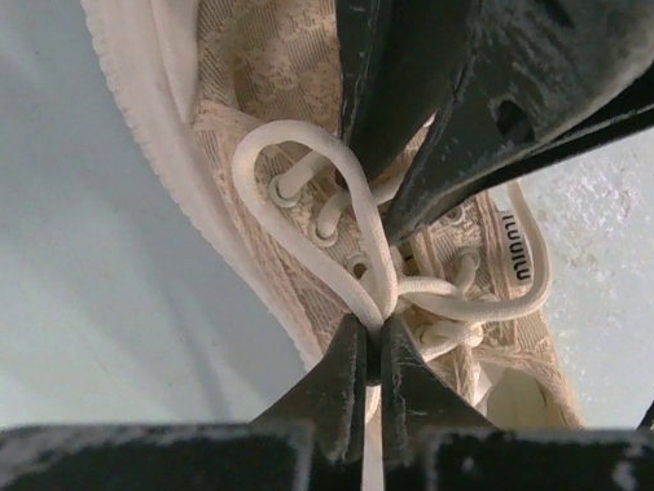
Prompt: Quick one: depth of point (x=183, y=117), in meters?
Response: Approx. 0.143 meters

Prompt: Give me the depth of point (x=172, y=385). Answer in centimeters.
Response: Approx. 19.8 centimeters

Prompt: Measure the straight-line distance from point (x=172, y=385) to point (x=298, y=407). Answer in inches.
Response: Approx. 4.9 inches

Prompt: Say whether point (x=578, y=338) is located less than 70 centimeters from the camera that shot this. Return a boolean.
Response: True

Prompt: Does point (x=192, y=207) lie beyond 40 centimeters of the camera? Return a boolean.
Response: False

